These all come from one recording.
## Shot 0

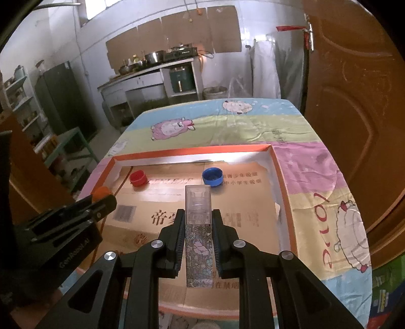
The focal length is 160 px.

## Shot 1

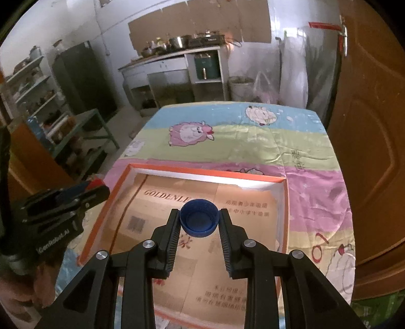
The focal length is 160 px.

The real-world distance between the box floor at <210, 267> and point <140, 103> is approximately 212.7 cm.
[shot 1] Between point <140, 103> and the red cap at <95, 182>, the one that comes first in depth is the red cap at <95, 182>.
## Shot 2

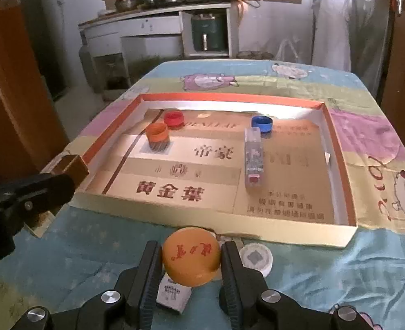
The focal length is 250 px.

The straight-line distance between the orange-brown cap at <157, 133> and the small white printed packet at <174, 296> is 21.7 cm.
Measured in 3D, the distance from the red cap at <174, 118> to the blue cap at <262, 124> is 12.6 cm.
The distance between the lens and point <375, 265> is 17.6 cm.
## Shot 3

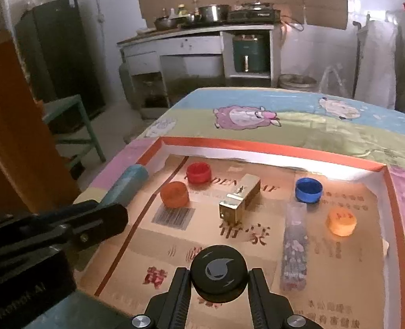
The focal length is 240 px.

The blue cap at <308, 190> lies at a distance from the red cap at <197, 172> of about 13.1 cm.
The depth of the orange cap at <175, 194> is 25.6 cm.
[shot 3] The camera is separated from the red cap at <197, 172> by 29.3 cm.
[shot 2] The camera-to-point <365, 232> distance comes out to 20.2 cm.
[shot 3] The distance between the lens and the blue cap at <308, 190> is 23.9 cm.
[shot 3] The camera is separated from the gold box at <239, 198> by 22.8 cm.
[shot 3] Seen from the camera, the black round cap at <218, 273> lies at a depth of 11.0 cm.
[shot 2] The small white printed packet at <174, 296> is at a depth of 17.0 cm.
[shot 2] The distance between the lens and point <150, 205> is 21.9 cm.
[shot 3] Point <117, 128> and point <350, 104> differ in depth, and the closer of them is point <350, 104>.
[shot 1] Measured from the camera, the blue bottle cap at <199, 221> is 11.4 cm away.
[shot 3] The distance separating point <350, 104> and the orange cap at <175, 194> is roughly 43.0 cm.
